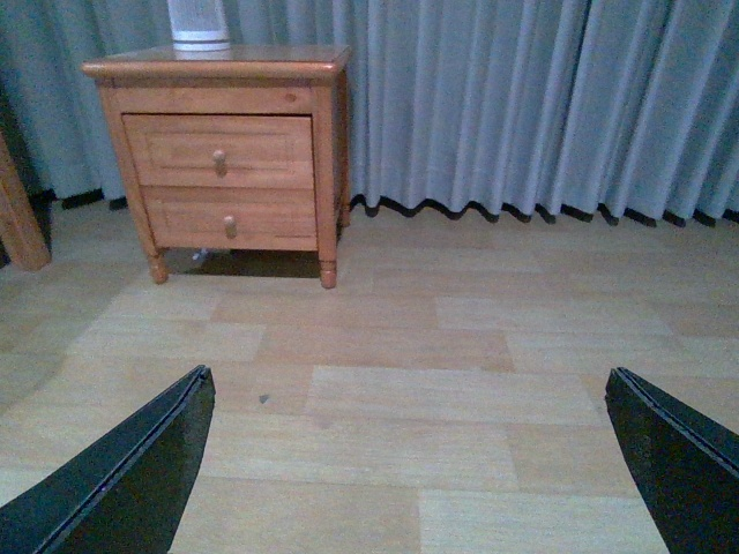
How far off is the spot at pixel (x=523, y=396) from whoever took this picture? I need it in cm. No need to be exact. Roughly 83 centimeters.
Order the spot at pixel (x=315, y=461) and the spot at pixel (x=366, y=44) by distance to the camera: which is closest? The spot at pixel (x=315, y=461).
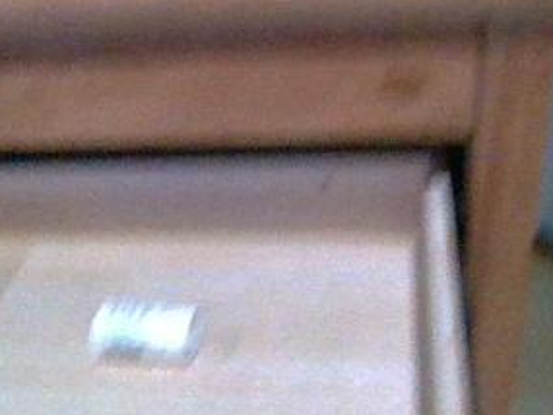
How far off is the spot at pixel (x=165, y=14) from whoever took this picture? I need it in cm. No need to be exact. Roughly 43 centimeters.
